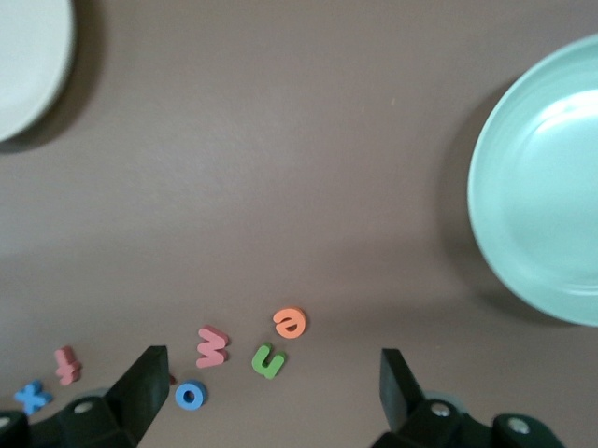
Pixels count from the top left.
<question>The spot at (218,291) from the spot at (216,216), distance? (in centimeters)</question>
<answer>6.5 cm.</answer>
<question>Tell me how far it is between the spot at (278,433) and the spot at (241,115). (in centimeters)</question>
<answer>27.6 cm.</answer>
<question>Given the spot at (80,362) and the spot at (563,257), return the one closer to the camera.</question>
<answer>The spot at (563,257).</answer>
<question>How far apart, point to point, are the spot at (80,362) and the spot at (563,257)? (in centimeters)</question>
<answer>41.9 cm.</answer>
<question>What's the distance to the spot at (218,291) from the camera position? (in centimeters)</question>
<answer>31.0 cm.</answer>
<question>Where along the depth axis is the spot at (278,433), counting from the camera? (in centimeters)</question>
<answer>31.6 cm.</answer>
